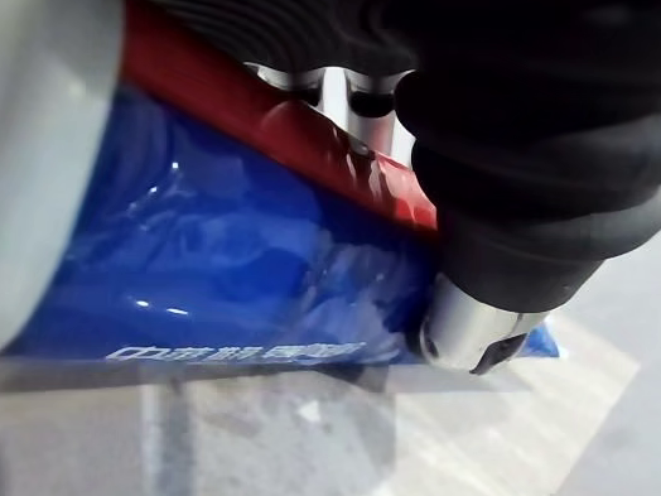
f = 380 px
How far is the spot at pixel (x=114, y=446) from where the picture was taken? Around 8.6 cm.
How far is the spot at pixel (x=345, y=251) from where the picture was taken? Around 7.8 cm.
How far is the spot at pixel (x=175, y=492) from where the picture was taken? Around 8.2 cm.
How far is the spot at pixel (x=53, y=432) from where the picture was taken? Around 8.3 cm.
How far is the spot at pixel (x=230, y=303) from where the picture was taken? Around 6.7 cm.
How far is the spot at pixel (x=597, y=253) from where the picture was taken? Around 6.3 cm.
